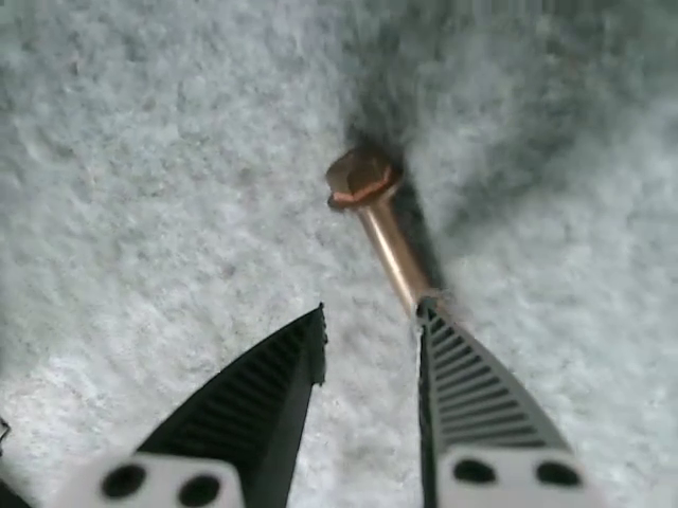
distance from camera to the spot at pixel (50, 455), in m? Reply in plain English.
The distance between the lens and the spot at pixel (50, 455) is 0.23 meters.

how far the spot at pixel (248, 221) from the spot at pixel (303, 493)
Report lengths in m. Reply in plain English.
Between the spot at pixel (248, 221) and the spot at pixel (303, 493), the distance is 0.12 meters.

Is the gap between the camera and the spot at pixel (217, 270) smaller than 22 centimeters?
yes

